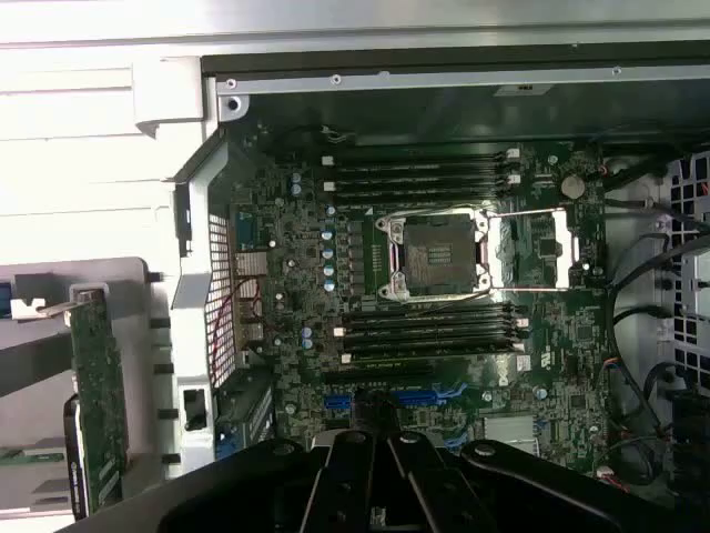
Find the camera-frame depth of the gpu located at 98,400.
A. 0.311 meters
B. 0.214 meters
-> A
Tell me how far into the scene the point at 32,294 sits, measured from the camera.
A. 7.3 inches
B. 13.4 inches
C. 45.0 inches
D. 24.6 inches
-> B
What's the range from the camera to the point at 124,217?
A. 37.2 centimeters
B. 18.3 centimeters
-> A
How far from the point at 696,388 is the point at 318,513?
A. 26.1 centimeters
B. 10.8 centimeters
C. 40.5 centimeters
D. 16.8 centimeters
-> C
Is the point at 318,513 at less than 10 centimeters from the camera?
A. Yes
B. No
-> A
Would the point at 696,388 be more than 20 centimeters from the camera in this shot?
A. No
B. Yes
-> B
